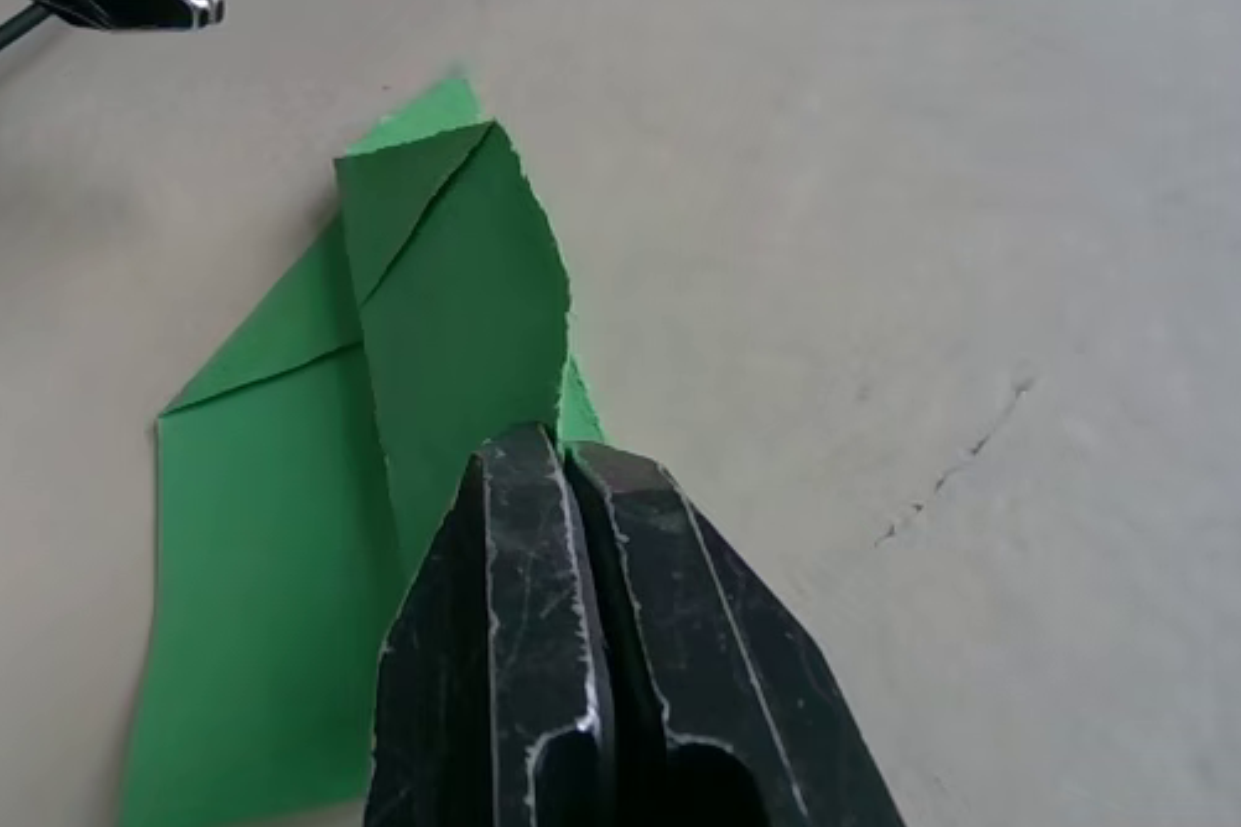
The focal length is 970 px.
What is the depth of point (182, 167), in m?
0.217
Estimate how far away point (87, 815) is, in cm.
12.7
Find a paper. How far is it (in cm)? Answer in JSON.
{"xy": [261, 721], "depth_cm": 12.8}
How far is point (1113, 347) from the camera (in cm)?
12.6
